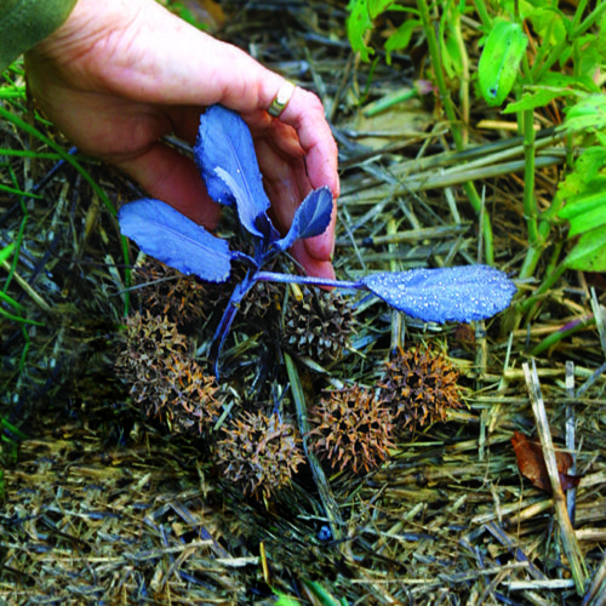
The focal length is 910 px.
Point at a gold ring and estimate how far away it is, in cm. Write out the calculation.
Position in the image: (281, 98)
Edges: (272, 115), (290, 81)
Size in pixels = sqrt((290 - 272)**2 + (115 - 81)**2) = 38 px
Real size ~ 1.7 cm
Distance from the camera = focal length * real size / size in pixels = 910 * 1.7 / 38 = 40.7 cm
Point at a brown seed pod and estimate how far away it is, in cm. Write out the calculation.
Position in the image: (175, 293)
Edges: (133, 276), (212, 307)
Size in pixels = sqrt((212 - 133)**2 + (307 - 276)**2) = 85 px
Real size ~ 3.6 cm
Distance from the camera = focal length * real size / size in pixels = 910 * 3.6 / 85 = 38.5 cm
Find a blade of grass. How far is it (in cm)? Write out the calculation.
Position in the image: (554, 479)
Edges: (525, 362), (581, 595)
Size in pixels = sqrt((581 - 525)**2 + (595 - 362)**2) = 240 px
Real size ~ 9.8 cm
Distance from the camera = focal length * real size / size in pixels = 910 * 9.8 / 240 = 37.2 cm
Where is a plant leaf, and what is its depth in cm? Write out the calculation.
Position in the image: (445, 292)
Edges: (360, 283), (513, 295)
Size in pixels = sqrt((513 - 360)**2 + (295 - 283)**2) = 153 px
Real size ~ 6.1 cm
Distance from the camera = focal length * real size / size in pixels = 910 * 6.1 / 153 = 36.3 cm
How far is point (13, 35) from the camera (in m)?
0.351
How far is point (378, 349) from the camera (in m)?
0.420
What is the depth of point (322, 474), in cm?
37.9
